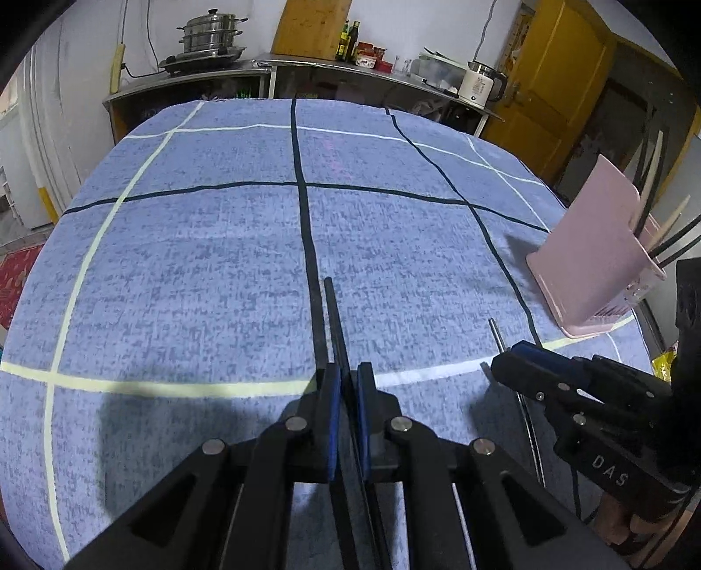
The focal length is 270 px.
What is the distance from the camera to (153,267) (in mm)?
134

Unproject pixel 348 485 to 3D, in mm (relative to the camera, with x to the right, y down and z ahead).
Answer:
(1, 81, 98)

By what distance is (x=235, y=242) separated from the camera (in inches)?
6.25

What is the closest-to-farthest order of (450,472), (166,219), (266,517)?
1. (266,517)
2. (450,472)
3. (166,219)

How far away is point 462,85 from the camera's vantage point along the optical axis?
893mm

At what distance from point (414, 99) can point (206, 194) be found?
4.935 ft

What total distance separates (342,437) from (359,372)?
1.26 inches

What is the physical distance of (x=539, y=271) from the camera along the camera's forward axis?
0.21m

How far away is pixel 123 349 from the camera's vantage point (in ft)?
0.34

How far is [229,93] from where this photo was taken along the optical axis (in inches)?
30.59

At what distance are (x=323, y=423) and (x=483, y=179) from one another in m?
0.37

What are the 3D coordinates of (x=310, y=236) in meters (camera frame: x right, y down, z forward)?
(-0.024, -0.043, 0.175)

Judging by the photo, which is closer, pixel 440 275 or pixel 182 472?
pixel 182 472

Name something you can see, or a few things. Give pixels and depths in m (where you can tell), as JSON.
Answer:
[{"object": "yellow door", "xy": [552, 79]}, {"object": "metal stick", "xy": [497, 335], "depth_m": 0.163}, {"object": "black chopstick", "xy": [334, 316], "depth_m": 0.146}, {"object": "stacked steamer pot", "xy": [212, 34]}, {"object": "metal counter", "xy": [262, 65]}, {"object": "white kettle", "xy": [479, 86]}]

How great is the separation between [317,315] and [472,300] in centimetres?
10.9

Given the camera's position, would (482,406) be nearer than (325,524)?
No

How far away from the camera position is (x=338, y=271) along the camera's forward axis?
164 millimetres

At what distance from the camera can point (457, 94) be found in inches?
36.90
